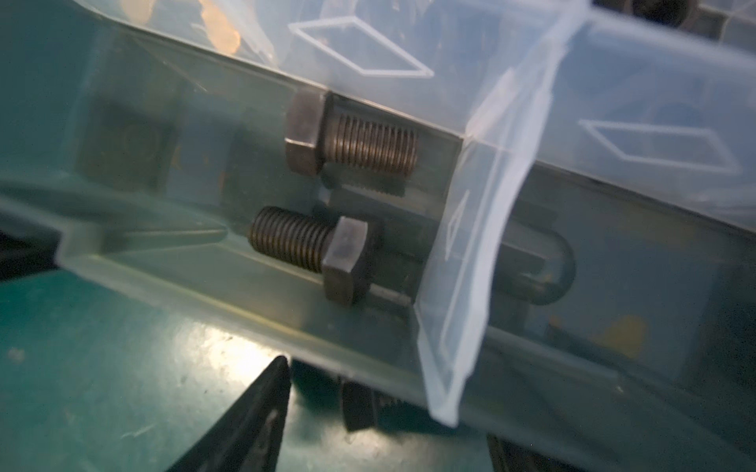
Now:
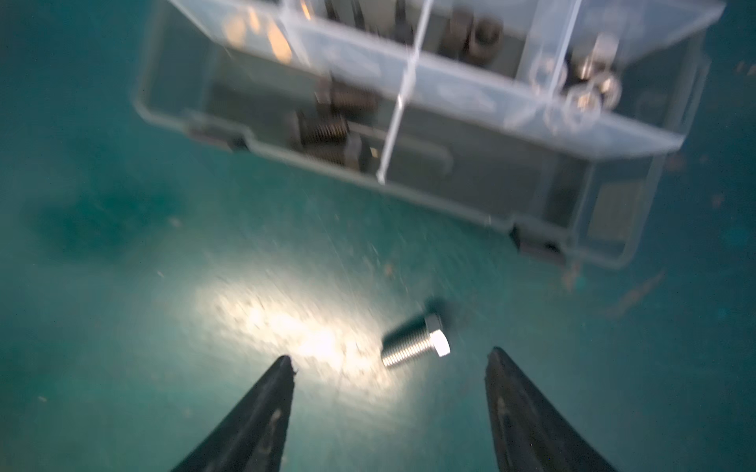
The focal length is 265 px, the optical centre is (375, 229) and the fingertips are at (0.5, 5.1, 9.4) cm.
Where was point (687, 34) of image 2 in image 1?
out of view
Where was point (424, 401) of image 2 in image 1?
out of view
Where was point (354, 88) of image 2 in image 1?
[368, 111]
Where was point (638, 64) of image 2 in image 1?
out of view
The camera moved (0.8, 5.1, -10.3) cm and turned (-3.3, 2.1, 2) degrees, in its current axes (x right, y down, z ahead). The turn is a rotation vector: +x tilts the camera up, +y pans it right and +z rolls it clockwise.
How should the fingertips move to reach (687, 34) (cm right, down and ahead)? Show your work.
Same point in image 1: out of view, so can't triangulate
Estimated depth ≈ 15.0 cm
Right of the camera ≈ 17.7 cm
Down from the camera ≈ -10.3 cm
Offset = (right, down, depth) - fingertips = (17.7, -10.3, 15.0) - (0.5, 5.1, 9.4) = (17.2, -15.4, 5.6) cm
Between the fingers? no
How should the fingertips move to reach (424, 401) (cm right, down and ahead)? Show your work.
Same point in image 1: out of view, so can't triangulate
Estimated depth ≈ 20.3 cm
Right of the camera ≈ 3.7 cm
Down from the camera ≈ 12.4 cm
Offset = (right, down, depth) - fingertips = (3.7, 12.4, 20.3) - (0.5, 5.1, 9.4) = (3.2, 7.3, 10.9) cm
Between the fingers? no
